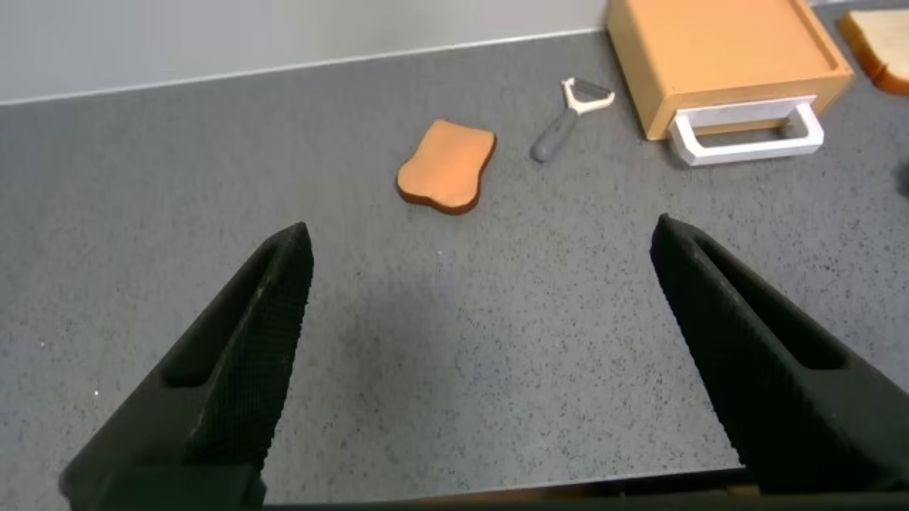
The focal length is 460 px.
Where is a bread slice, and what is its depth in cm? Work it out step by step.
Position in the image: (446, 165)
Endpoints: (414, 154), (480, 176)
Size in the image = √((480 − 414)² + (176 − 154)²) = 70 px
True size ≈ 8.2 cm
Distance = focal length × true size / size in the image = 460 × 8.2 / 70 = 53.9 cm
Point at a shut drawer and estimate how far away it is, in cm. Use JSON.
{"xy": [727, 57], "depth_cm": 49.7}
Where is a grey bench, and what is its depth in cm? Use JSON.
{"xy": [469, 371], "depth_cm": 44.1}
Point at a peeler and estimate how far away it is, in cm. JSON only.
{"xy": [570, 117], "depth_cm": 55.4}
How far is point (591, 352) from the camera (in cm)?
44.0
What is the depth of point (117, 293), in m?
0.509
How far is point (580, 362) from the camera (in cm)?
43.7
